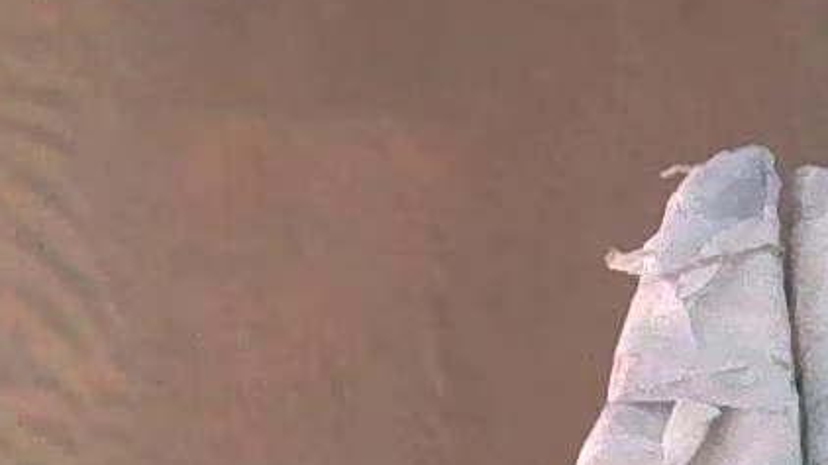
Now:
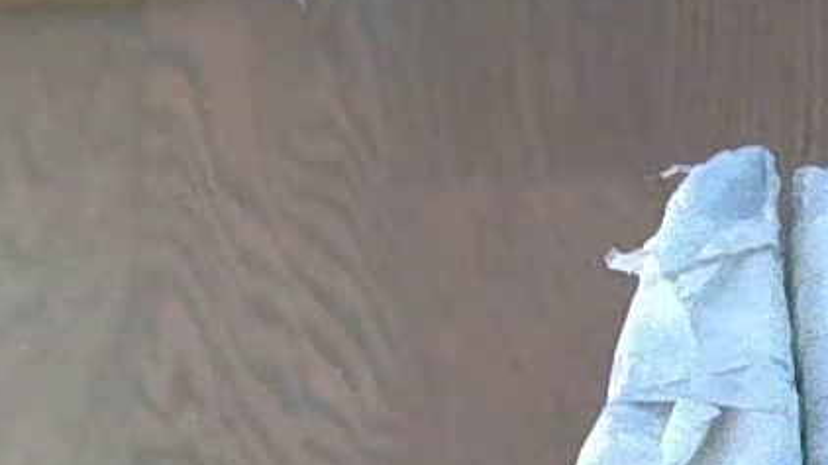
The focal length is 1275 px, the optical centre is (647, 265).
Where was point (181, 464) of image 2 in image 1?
out of view
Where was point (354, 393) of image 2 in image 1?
[81, 362]
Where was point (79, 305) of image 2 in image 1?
out of view
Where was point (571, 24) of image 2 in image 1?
out of view
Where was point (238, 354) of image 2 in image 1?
out of view
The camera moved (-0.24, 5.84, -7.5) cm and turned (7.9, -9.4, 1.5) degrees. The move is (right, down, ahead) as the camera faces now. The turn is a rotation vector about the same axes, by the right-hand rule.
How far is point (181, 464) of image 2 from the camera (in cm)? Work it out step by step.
Match in image 1: out of view, so can't triangulate
Depth ≈ 64.0 cm
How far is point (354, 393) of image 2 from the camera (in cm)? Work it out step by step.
Match in image 1: (81, 362)
Lens distortion: small
Without the rotation = (81, 362) rotated by (-7.9, 9.4, -1.5) degrees = (313, 543)
Disparity in y = 543 - 393 = 150 px
Pixels from centre = 543 - 265 = 278 px
Depth = (focal length · move down - pixels from centre · move ahead) / disparity = (1275 · 5.84 - 278 · (-7.5)) / 150 = (7446 - (-2085)) / 150 = 9531 / 150 = 63.5 cm
